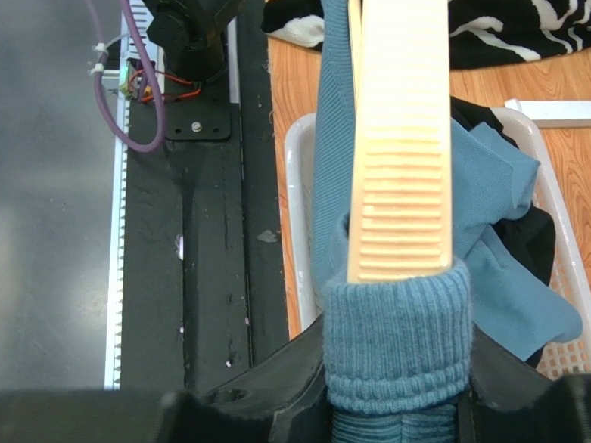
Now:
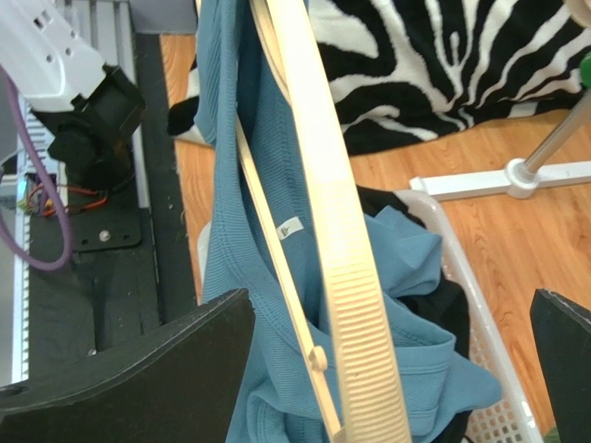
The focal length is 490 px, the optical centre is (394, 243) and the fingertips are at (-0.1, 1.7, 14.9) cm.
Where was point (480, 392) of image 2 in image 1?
[560, 324]
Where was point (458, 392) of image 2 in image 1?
[540, 319]
